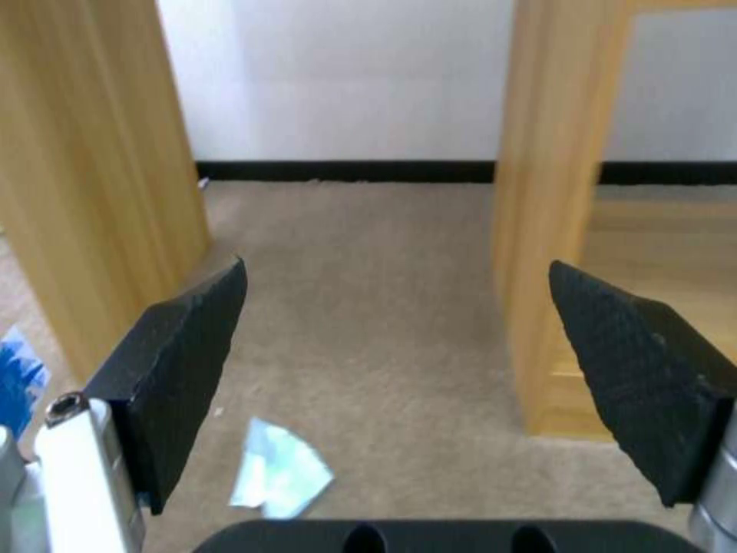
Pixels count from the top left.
Q1. Compute the norm of the vector from point (516, 379) to point (405, 61). Give it in m. Digits only.
A1. 0.659

Q2. Give me the direct distance from point (22, 253) to point (179, 498). Give it in m. Digits only.
A2. 0.327

Q3. Which one is closer up, point (22, 253) or point (405, 61)?
A3. point (22, 253)

Q4. what is distance between point (389, 308) and point (167, 104)
Give it in m. Digits only.
A4. 0.542

Q5. what is the distance from camera to point (516, 379) minus the distance to point (179, 498)
Give it in m. Digits only.
A5. 0.087

Q6. What distance separates point (389, 308) from the camera in m? Digits only.
A6. 0.717

Q7. How far does the camera sit from point (167, 104) in m? Digits only.
A7. 0.747

